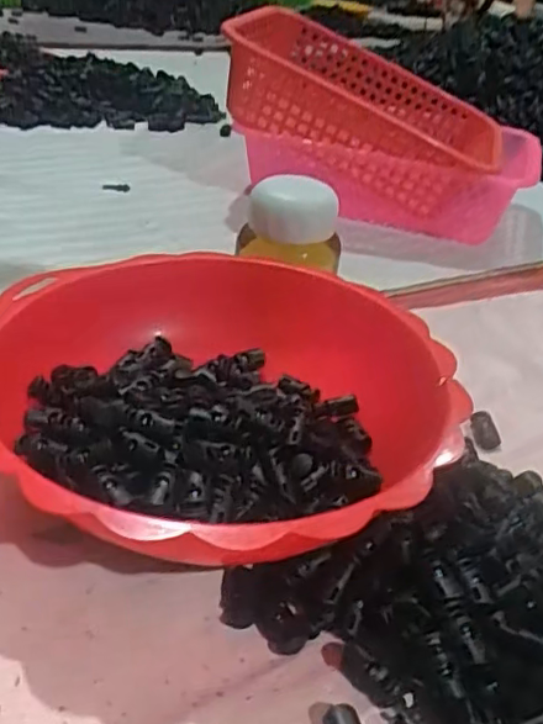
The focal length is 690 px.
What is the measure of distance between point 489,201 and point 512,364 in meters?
0.218

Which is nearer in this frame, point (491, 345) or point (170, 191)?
point (491, 345)

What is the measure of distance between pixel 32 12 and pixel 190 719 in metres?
1.637

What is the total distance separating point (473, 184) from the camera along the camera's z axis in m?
0.649

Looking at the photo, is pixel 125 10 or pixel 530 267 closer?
pixel 530 267

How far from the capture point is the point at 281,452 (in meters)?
0.349

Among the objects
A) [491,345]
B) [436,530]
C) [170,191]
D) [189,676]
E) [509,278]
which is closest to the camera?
[189,676]

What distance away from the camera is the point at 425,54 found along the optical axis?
3.680 ft

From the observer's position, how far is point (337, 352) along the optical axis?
0.423m

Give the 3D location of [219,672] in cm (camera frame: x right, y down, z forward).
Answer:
(-2.2, 13.0, 28.7)

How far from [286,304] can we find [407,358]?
86 mm

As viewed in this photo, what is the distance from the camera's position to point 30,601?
30.4 cm

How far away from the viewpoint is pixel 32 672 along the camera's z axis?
27.7cm

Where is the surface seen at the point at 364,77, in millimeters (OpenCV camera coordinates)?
(106, -326, 799)

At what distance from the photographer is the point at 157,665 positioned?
0.286 m

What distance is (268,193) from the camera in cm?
47.9

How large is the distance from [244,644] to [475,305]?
14.42 inches

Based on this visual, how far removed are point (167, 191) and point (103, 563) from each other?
47.5cm

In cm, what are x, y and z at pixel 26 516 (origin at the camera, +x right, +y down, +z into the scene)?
(-12.2, 7.7, 34.2)

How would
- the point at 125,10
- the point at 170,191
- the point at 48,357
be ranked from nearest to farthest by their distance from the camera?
the point at 48,357 < the point at 170,191 < the point at 125,10

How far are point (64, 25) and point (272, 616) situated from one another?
155.5 cm

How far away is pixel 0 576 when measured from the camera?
312 millimetres

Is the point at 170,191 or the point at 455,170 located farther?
the point at 170,191
